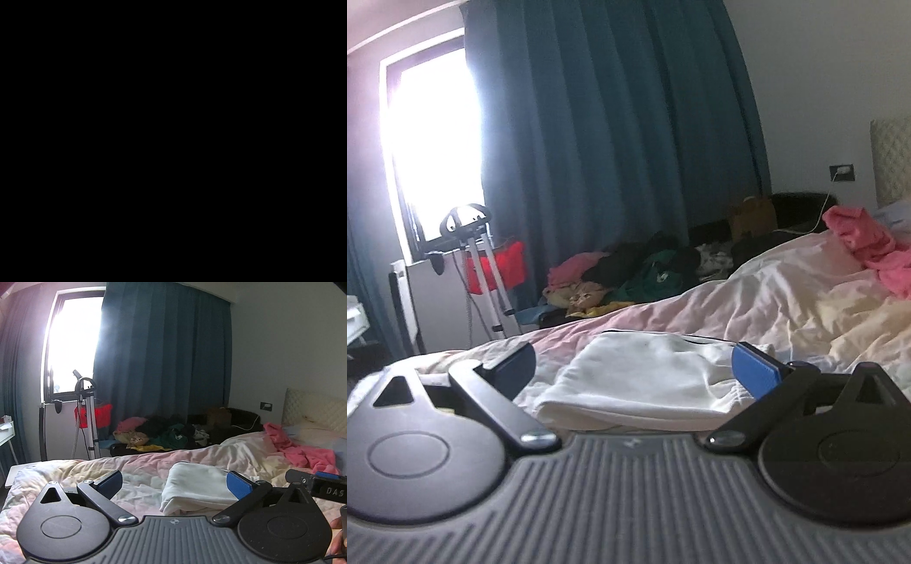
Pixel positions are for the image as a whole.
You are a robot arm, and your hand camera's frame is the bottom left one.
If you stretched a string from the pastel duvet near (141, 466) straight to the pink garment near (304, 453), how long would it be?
approx 94.5 centimetres
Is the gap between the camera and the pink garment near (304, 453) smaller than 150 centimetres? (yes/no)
yes
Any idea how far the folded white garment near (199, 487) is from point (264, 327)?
Around 199.3 centimetres.
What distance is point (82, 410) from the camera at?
I'd estimate 115.3 centimetres.
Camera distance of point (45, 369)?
Around 128.0 centimetres.
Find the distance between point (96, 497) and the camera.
Its depth is about 7.5 centimetres.
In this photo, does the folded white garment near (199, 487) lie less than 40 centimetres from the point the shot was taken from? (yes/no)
no
